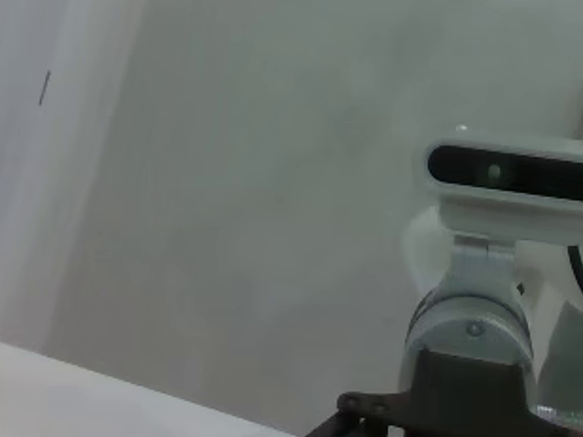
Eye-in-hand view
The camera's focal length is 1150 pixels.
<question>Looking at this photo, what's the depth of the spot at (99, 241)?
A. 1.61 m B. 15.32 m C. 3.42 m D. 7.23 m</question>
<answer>A. 1.61 m</answer>
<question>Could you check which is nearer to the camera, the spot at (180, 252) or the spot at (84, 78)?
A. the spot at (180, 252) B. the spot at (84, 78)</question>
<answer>B. the spot at (84, 78)</answer>
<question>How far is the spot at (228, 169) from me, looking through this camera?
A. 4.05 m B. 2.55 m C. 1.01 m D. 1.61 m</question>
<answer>D. 1.61 m</answer>
